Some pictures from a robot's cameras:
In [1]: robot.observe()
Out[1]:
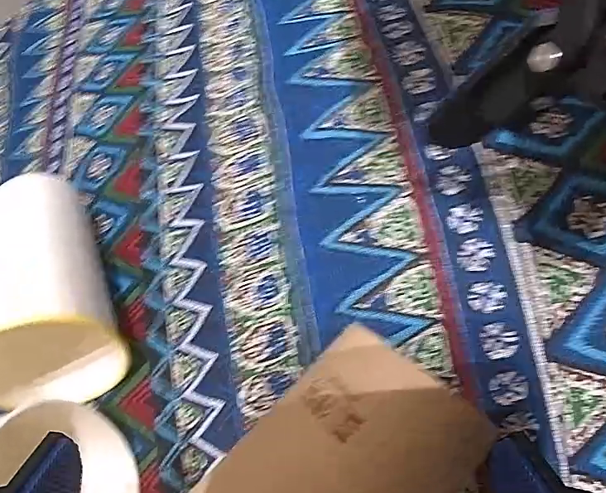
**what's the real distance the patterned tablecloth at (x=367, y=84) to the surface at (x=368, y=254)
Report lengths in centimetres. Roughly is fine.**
about 7 centimetres

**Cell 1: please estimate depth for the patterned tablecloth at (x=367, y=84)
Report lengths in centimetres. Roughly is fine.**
about 20 centimetres

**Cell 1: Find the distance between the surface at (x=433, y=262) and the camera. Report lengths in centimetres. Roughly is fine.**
about 17 centimetres

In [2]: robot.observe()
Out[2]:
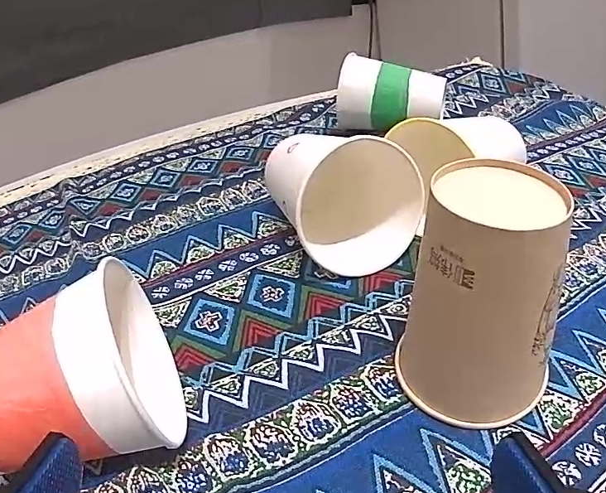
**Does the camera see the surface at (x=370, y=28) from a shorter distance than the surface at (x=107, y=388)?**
nope

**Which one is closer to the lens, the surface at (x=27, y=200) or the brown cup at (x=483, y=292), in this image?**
the brown cup at (x=483, y=292)

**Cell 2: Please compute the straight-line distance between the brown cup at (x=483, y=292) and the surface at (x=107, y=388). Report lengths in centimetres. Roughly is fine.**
about 13 centimetres

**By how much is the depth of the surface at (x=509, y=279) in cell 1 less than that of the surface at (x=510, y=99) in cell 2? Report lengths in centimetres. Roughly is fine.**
33 centimetres

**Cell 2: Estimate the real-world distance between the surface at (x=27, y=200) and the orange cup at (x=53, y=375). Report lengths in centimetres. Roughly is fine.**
about 36 centimetres

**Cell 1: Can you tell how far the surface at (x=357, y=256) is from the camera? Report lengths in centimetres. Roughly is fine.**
about 18 centimetres

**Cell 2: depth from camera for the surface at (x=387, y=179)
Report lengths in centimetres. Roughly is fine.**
about 28 centimetres

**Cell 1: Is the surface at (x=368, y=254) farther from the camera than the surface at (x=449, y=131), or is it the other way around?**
the surface at (x=368, y=254)

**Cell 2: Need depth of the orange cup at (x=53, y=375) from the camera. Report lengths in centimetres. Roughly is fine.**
about 15 centimetres

